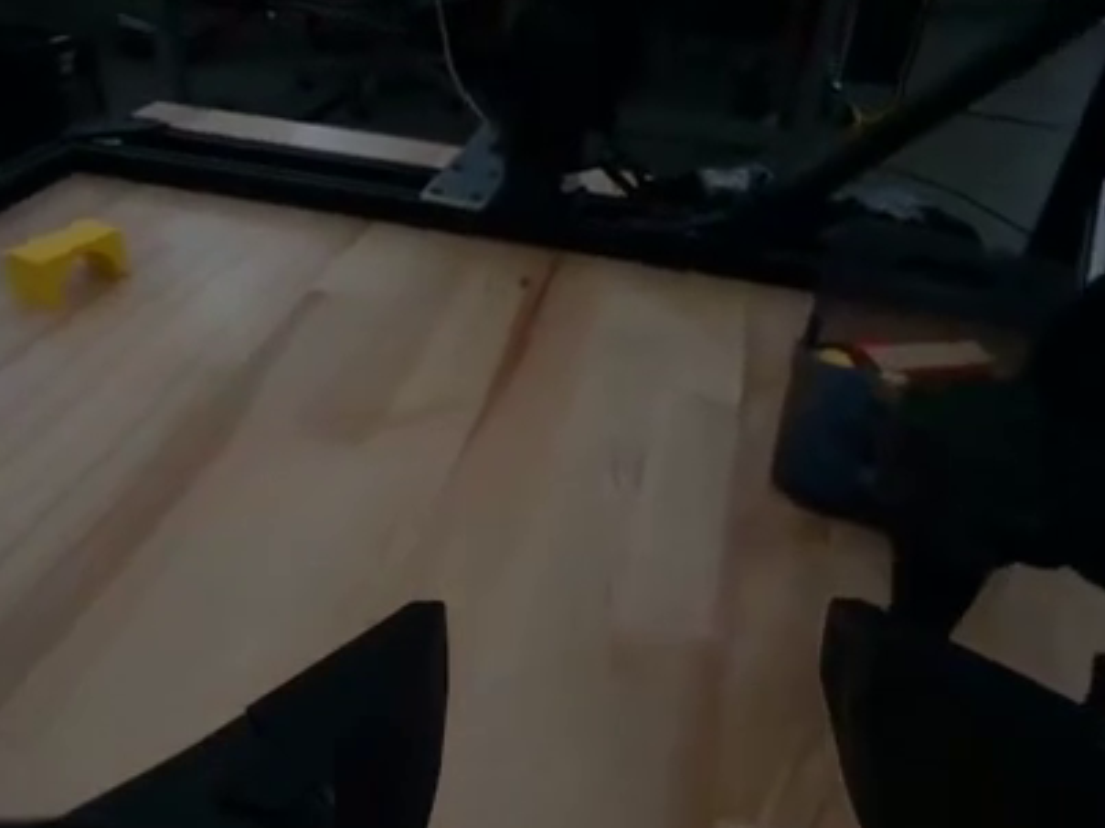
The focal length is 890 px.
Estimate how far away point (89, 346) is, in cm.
50.3
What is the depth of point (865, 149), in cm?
59.4
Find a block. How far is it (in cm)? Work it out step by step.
Pixel: (39, 264)
Edge pixels: (12, 289), (121, 237)
Size in pixels = √((121 - 12)² + (289 - 237)²) = 121 px
Real size ≈ 7.2 cm
Depth = focal length · real size / size in pixels = 890 · 7.2 / 121 = 53.0 cm
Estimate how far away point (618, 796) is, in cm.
30.9
